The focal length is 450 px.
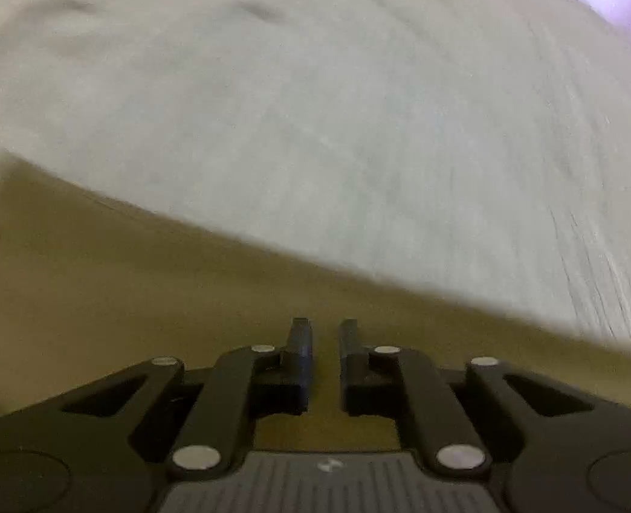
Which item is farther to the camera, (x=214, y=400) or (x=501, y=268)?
(x=501, y=268)

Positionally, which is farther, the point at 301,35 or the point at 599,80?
the point at 599,80

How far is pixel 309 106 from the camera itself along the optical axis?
281mm

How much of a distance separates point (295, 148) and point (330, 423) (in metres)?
0.157

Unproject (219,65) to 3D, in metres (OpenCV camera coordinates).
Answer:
(-0.063, -0.122, 0.264)

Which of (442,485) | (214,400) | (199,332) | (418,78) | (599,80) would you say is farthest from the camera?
(599,80)

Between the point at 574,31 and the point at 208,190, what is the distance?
0.859 meters

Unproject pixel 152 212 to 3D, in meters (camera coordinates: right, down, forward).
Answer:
(-0.075, -0.019, 0.194)

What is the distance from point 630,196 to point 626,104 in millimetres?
302

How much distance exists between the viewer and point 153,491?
2.12 inches

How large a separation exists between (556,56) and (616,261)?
391mm

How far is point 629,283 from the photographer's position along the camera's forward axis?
33.7 centimetres

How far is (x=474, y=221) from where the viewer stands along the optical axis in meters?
0.279

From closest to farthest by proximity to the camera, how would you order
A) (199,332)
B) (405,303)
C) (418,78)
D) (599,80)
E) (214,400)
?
(214,400)
(199,332)
(405,303)
(418,78)
(599,80)

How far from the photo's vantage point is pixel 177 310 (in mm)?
179

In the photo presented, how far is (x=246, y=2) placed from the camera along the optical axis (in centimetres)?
31.3

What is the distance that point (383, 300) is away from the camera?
21.6cm

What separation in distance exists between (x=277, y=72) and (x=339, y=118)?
0.178ft

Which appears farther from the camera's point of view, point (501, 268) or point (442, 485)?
point (501, 268)

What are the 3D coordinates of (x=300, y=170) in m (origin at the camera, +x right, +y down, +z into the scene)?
(-0.009, -0.048, 0.247)

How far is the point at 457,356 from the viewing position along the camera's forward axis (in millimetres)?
207

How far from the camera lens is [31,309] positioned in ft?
0.502

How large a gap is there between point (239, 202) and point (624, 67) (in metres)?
0.942
